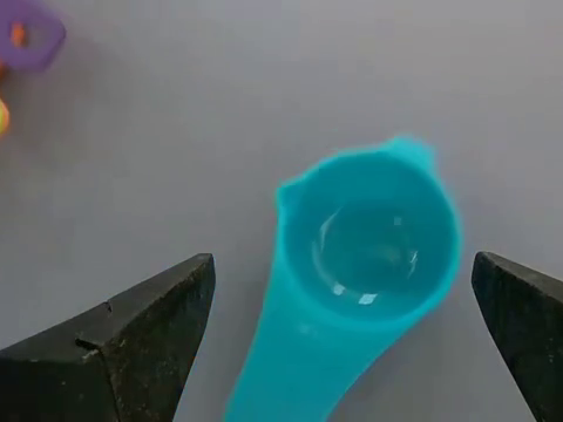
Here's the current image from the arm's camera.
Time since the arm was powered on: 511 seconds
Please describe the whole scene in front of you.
A teal object with a round, shallow bowl and a long handle lies on a plain grey surface. My two dark gripper fingers reach in from the lower left and right edges, on either side of it. Part of a purple item and some orange bits are visible in the upper left corner.
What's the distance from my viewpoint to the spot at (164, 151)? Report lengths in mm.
202
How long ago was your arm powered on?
My arm was powered on 511 seconds ago.
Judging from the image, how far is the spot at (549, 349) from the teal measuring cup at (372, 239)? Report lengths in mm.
87
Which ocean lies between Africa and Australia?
The Indian Ocean lies between Africa and Australia.
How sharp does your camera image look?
Soft and somewhat blurry.
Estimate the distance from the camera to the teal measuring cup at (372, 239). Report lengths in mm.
156
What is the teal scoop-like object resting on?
A plain grey surface.
